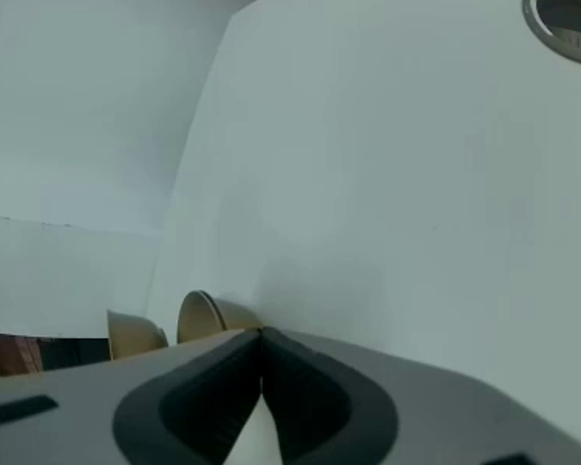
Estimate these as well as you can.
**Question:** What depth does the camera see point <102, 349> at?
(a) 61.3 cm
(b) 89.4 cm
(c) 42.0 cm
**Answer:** a

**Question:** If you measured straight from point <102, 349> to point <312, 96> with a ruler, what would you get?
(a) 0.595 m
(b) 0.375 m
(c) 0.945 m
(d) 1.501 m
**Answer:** c

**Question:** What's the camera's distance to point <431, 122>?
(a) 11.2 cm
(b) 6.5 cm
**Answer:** a

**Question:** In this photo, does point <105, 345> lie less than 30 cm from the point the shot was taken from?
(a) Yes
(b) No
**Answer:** b

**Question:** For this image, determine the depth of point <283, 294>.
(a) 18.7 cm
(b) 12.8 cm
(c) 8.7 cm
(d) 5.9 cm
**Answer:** a

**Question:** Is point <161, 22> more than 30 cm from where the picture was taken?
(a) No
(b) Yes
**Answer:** b

